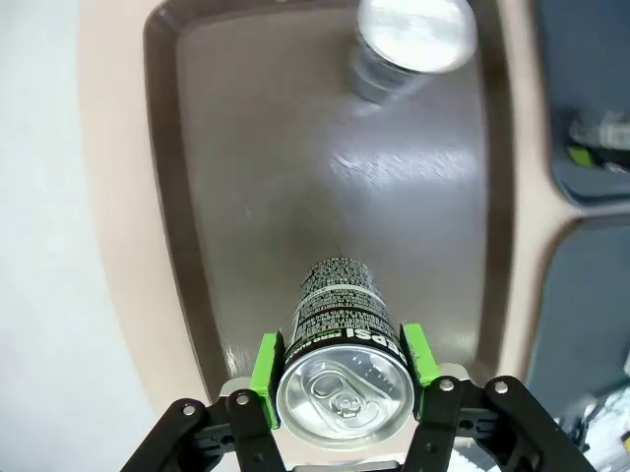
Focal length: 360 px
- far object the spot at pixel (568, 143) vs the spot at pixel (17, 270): spot at pixel (17, 270)
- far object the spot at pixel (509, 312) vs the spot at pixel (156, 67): spot at pixel (509, 312)
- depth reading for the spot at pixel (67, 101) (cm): 26.3
